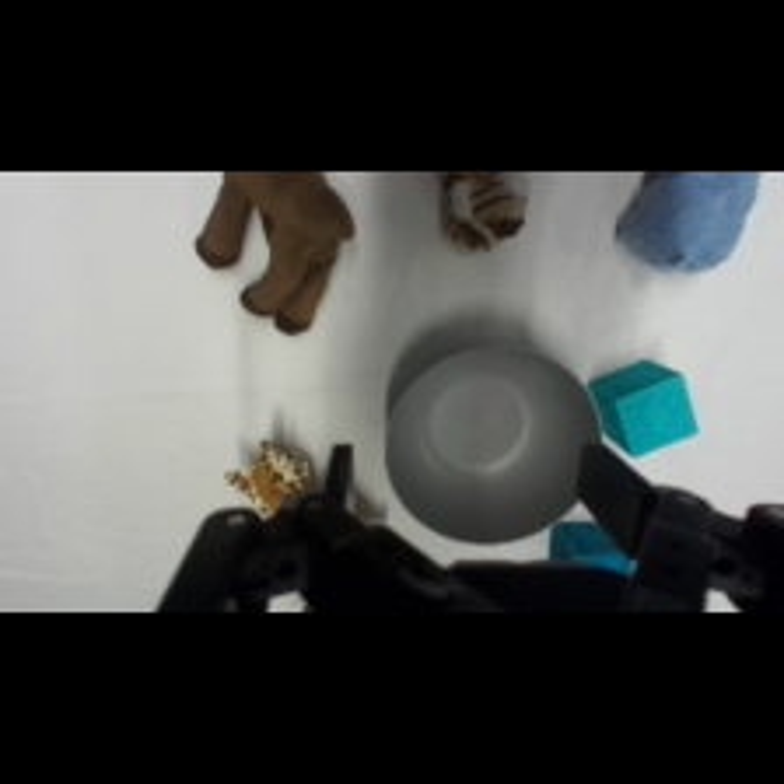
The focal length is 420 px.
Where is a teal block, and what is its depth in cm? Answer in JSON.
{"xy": [645, 407], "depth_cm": 34.3}
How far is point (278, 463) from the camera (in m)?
0.361
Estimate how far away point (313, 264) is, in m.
0.320
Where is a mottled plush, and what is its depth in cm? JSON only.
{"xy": [484, 204], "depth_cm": 29.8}
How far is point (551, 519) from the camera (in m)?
0.362
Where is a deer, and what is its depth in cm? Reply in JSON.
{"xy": [281, 243], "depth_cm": 29.4}
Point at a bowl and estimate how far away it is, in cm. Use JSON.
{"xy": [495, 439], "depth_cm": 40.0}
